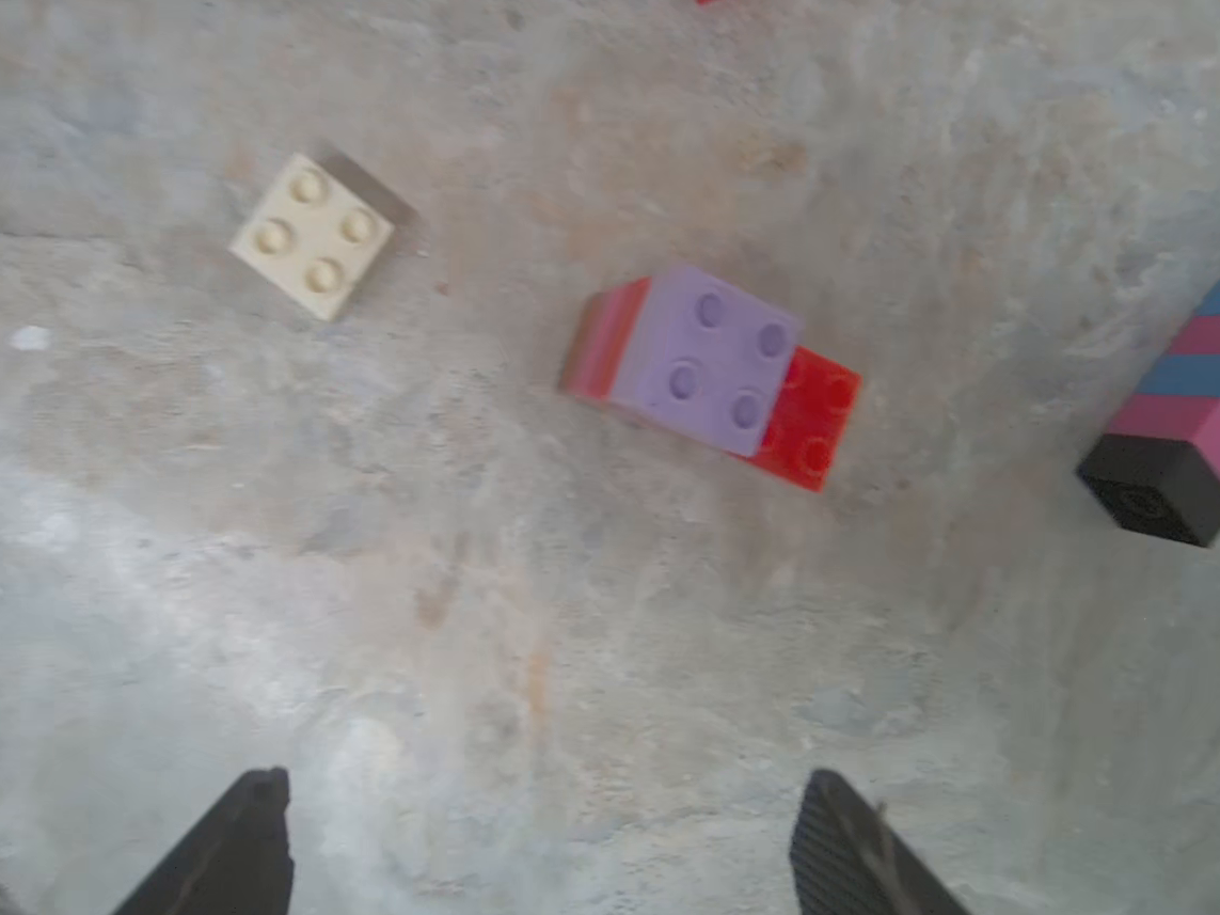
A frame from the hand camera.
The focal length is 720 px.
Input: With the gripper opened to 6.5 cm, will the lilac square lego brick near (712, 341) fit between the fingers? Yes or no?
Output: yes
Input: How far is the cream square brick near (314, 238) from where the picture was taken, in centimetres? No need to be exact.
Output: about 20 cm
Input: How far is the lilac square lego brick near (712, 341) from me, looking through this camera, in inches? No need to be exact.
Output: about 6 in
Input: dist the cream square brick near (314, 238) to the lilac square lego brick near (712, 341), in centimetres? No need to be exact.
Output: about 11 cm
